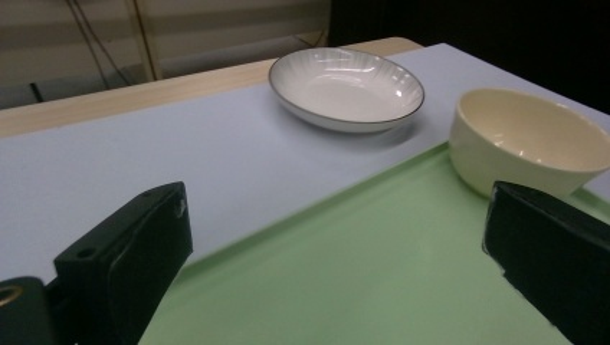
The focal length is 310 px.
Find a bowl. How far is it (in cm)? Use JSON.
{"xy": [341, 88], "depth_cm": 39.5}
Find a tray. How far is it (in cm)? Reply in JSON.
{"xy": [369, 270], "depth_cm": 21.1}
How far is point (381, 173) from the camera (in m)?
0.271
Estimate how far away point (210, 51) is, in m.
1.449
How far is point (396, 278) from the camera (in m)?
0.208
